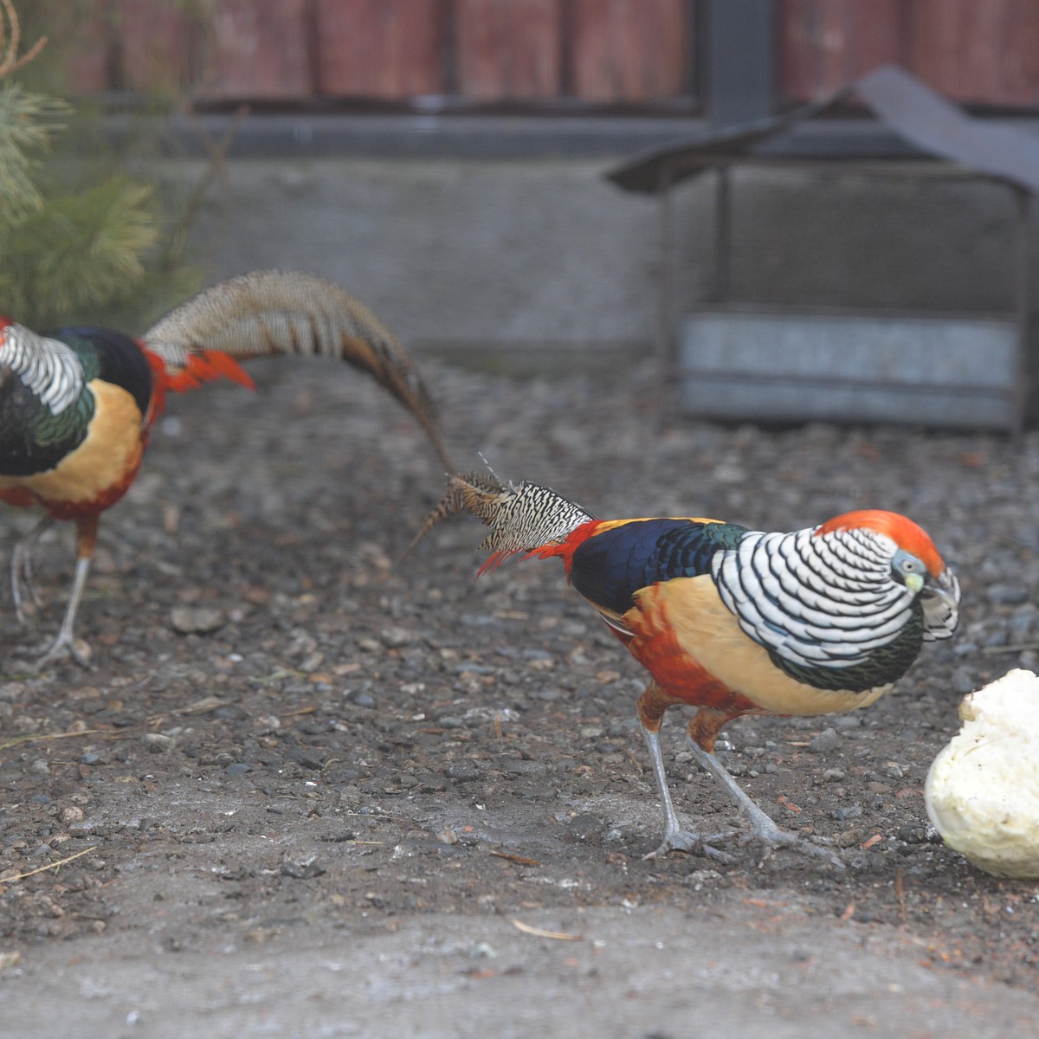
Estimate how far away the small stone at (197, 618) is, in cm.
775.0
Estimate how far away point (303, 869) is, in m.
5.012
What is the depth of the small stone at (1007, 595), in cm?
786.7
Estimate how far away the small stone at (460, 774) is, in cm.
602.0
